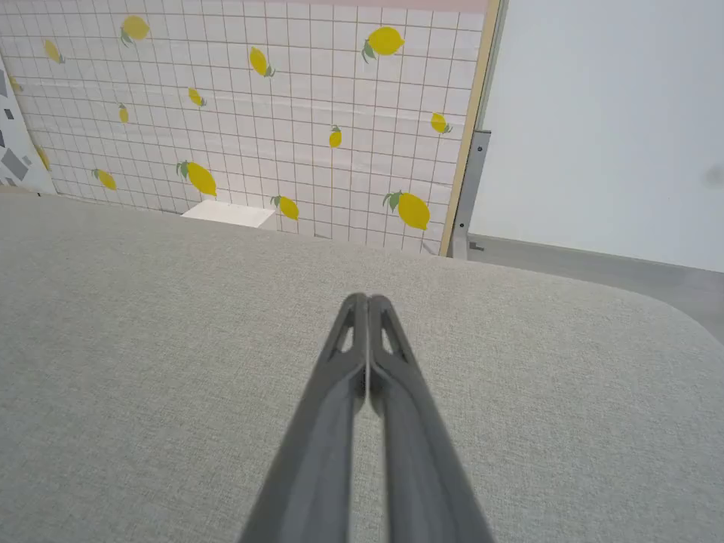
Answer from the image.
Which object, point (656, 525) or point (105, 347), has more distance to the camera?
Point (105, 347).
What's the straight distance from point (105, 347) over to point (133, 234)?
20.1 centimeters.
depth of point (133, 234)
44.3 centimeters.
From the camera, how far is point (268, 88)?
86.1 centimeters.
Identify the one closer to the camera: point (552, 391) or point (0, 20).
Point (552, 391).
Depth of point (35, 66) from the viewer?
96.0 centimeters.
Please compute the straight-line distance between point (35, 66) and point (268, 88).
69.5 centimeters.
